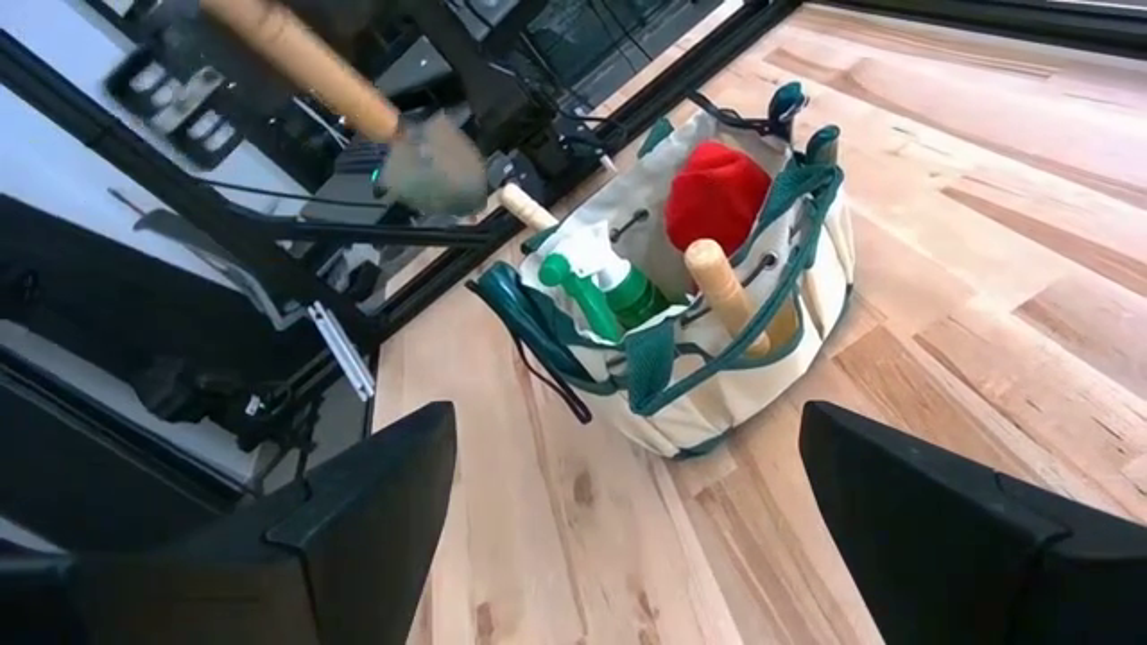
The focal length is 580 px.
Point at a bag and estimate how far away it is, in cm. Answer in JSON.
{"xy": [671, 384], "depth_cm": 30.2}
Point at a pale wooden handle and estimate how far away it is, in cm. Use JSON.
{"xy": [276, 47], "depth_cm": 23.4}
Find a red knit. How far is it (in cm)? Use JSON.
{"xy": [719, 189], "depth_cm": 30.1}
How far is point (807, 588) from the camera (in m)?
0.301
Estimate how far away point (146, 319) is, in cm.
258.8
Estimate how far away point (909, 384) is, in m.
0.334
